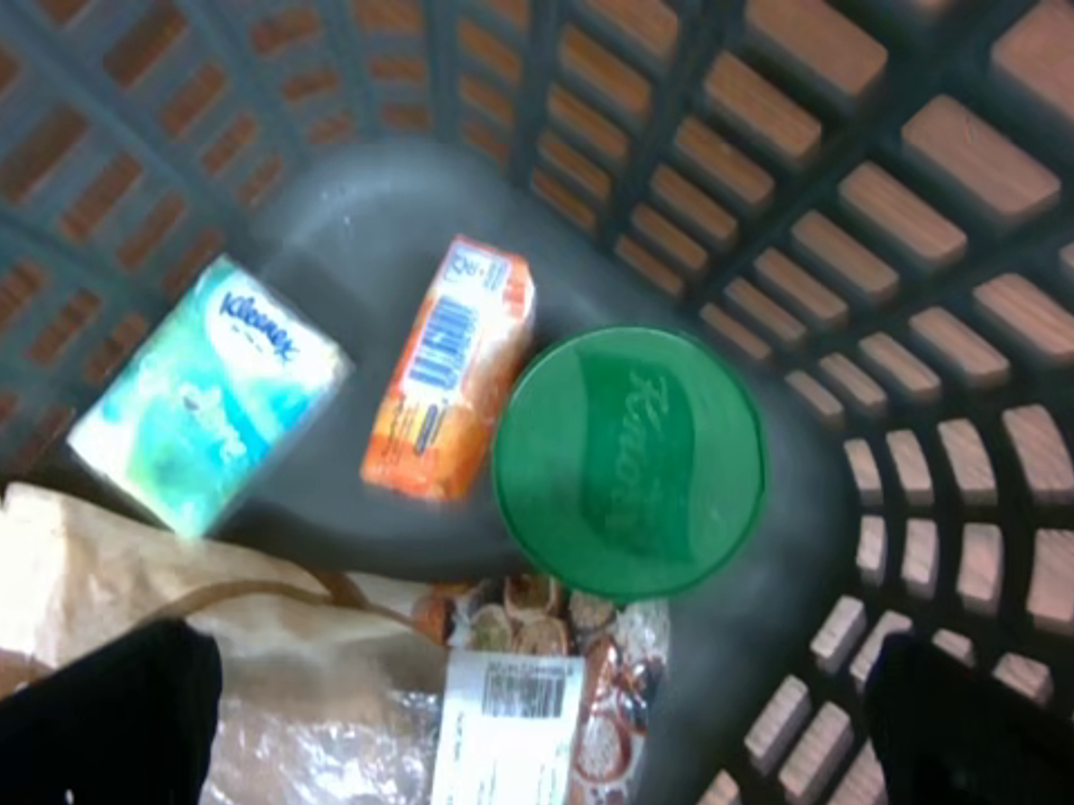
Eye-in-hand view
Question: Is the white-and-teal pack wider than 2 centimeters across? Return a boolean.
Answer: True

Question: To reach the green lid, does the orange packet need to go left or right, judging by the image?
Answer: right

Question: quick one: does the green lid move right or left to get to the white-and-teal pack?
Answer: left

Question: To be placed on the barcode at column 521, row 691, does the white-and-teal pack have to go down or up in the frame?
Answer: down

